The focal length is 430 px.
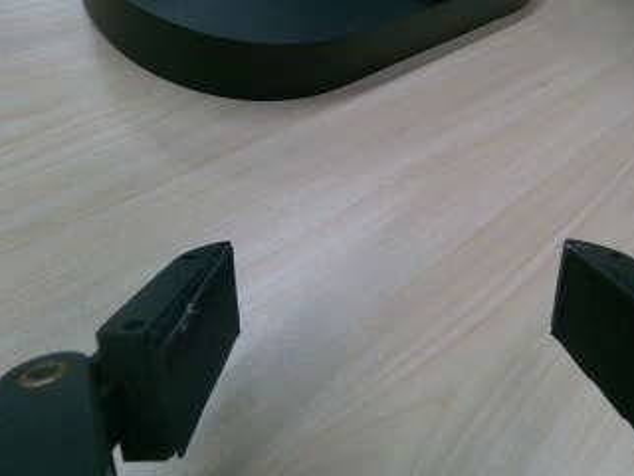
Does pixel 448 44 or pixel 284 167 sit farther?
pixel 448 44

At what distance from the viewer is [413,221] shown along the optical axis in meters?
0.17

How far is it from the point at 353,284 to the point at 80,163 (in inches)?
4.22

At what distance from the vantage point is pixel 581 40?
0.837 feet

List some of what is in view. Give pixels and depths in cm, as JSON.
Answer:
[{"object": "tray", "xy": [280, 68], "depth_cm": 17.4}]

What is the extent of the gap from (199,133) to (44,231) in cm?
6.4

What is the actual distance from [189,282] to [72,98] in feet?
0.44

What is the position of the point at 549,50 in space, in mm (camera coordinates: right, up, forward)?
(139, 112, 244)

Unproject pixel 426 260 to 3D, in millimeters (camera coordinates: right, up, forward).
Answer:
(43, -9, 163)

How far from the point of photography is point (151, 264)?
0.15 m

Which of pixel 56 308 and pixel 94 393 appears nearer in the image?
pixel 94 393

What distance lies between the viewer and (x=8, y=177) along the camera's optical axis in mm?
155

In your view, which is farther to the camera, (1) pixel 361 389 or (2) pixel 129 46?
(2) pixel 129 46

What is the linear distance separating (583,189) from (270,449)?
17.8 centimetres

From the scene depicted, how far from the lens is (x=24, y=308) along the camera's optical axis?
0.14 metres

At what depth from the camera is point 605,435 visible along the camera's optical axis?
0.459 feet

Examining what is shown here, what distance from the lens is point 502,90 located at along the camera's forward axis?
0.22 m

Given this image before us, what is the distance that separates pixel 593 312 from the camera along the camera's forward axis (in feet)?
0.27
